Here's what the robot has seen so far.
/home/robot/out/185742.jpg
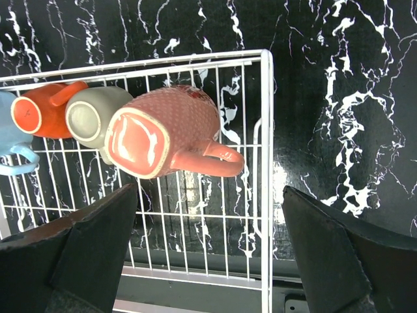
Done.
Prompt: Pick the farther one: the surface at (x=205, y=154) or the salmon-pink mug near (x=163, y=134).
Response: surface at (x=205, y=154)

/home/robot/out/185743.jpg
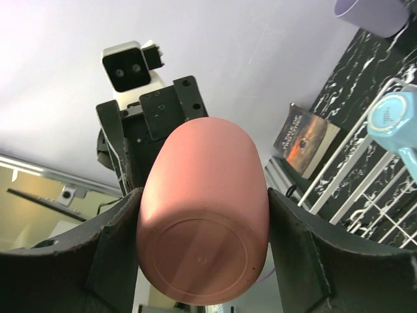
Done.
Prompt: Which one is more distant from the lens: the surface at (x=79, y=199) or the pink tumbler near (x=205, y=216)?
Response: surface at (x=79, y=199)

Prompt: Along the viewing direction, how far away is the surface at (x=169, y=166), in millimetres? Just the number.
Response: 119

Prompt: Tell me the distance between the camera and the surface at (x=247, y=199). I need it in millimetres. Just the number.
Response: 106

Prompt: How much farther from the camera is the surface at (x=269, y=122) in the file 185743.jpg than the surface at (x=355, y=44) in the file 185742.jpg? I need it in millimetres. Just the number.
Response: 529

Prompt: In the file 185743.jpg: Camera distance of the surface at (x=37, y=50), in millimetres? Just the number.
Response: 630

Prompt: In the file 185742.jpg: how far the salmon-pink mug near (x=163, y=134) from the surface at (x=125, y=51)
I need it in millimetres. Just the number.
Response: 204

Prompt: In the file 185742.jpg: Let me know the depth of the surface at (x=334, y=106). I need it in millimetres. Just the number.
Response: 282

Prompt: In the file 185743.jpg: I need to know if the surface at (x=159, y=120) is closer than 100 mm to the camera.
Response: No

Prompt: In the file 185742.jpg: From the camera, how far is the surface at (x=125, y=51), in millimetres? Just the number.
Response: 323

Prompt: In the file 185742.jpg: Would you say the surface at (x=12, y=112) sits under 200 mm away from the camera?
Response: No

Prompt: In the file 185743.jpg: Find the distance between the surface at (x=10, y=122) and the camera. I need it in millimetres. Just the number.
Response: 706

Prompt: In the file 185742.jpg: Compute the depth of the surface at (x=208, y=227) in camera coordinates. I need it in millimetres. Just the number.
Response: 359

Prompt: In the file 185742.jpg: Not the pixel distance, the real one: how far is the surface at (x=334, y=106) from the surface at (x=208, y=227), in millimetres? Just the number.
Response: 223

